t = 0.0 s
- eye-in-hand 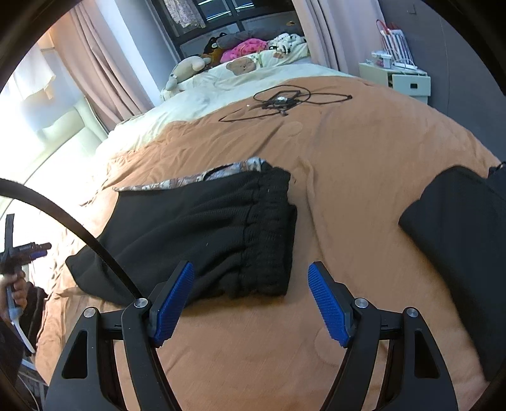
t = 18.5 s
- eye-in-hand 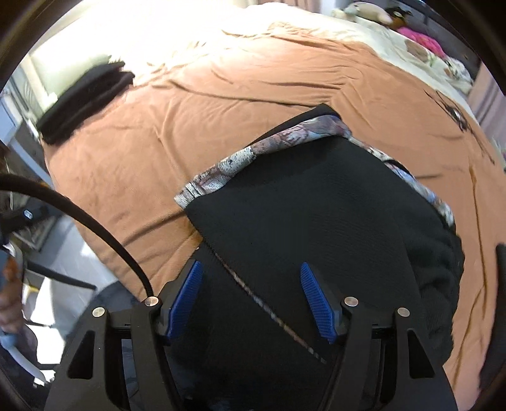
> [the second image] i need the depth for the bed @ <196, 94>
29.8 cm
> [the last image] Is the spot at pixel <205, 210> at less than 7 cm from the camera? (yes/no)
no
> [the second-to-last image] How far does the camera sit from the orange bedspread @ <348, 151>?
27.2 cm
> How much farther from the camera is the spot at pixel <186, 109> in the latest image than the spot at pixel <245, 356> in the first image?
12.6 cm
